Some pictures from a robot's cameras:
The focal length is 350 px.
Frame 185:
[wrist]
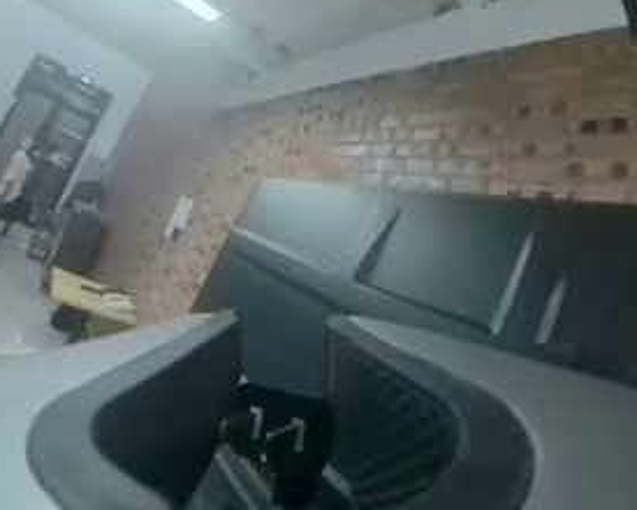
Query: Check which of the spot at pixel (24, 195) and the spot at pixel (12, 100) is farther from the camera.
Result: spot at pixel (24, 195)
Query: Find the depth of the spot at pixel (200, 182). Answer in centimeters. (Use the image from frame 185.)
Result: 219
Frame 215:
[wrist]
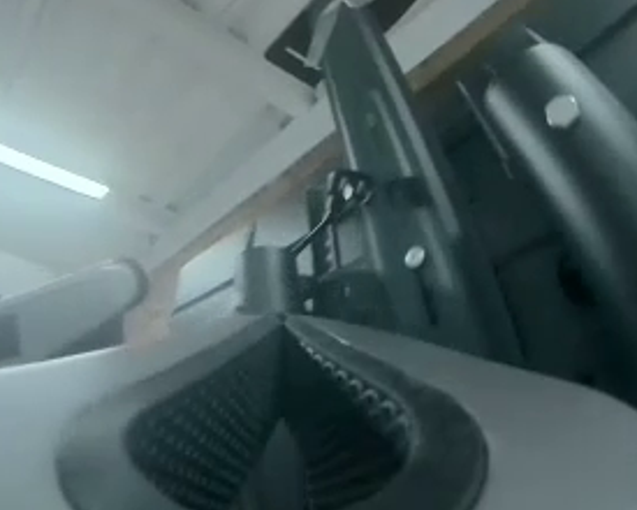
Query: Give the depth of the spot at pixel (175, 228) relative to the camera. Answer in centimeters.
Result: 231
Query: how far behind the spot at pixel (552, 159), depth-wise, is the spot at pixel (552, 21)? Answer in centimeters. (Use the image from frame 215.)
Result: 12
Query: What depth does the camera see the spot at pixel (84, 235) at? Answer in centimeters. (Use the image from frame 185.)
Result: 328
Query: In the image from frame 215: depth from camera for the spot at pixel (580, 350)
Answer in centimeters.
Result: 15
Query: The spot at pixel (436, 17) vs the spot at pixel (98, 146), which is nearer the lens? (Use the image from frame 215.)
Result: spot at pixel (436, 17)
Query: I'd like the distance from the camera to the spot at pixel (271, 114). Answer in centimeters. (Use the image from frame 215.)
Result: 182
